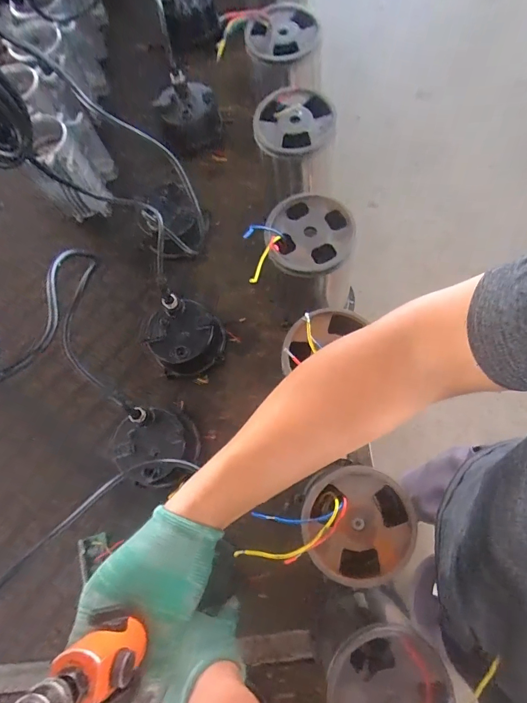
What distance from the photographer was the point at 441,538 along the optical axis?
0.45 meters

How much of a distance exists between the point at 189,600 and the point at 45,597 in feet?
1.36

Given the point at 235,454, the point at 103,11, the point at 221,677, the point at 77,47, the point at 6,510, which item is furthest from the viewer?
the point at 103,11

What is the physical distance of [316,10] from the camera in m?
2.23

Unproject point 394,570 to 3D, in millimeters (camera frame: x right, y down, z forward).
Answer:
(131, 219, 333)

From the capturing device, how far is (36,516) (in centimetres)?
58.5

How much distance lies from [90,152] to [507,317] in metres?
0.78

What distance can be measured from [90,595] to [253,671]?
1.189 ft

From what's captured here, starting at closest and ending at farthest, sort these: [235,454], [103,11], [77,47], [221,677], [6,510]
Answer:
1. [235,454]
2. [221,677]
3. [6,510]
4. [77,47]
5. [103,11]

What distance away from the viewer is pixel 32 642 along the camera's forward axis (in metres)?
0.52

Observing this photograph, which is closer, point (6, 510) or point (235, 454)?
point (235, 454)

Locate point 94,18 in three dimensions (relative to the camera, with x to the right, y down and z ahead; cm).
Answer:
(-35.4, -70.4, 90.6)

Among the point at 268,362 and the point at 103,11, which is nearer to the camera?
the point at 268,362

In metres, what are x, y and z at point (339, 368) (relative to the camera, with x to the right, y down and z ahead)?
(0.061, 0.015, 0.282)

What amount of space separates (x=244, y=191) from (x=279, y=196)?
0.559 ft

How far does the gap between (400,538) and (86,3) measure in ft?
3.81

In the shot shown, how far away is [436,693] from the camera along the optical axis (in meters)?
0.29

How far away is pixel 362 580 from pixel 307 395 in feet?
0.68

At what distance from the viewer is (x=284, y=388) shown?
0.31m

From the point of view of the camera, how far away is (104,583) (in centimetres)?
26.3

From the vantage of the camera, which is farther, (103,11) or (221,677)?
(103,11)

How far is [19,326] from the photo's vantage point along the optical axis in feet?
2.46

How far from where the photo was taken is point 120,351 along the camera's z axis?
67.5 cm
